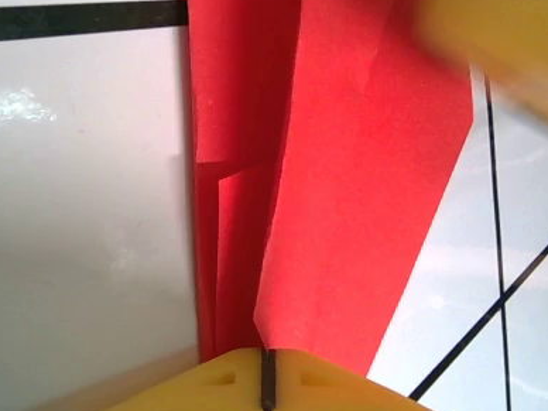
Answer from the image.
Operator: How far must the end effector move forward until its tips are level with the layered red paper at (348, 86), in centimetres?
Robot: 3.7
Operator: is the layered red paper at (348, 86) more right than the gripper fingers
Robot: yes
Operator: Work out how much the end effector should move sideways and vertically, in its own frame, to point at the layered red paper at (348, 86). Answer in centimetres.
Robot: right: 1.6, up: 3.9
